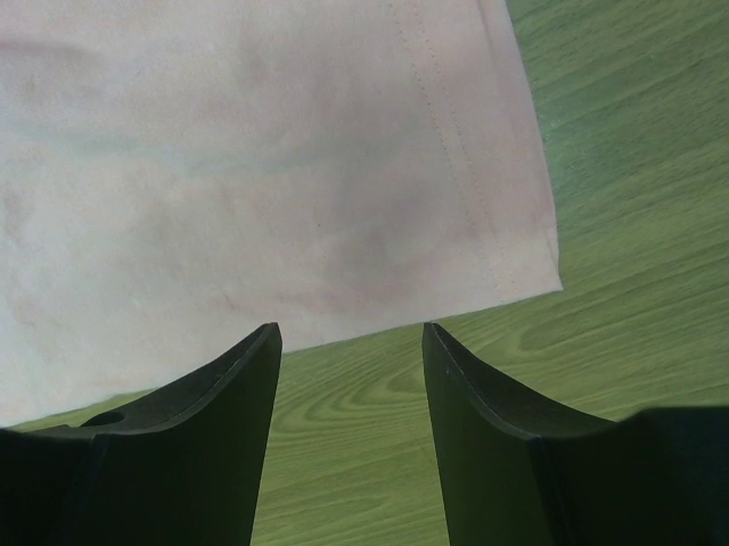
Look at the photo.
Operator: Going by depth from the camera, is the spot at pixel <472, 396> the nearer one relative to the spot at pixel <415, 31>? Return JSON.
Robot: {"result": true}
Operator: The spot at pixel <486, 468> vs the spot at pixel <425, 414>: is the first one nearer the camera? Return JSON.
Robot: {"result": true}
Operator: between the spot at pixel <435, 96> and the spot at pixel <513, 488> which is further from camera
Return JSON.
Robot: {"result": "spot at pixel <435, 96>"}
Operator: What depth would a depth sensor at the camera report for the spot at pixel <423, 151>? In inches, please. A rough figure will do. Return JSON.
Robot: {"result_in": 7}
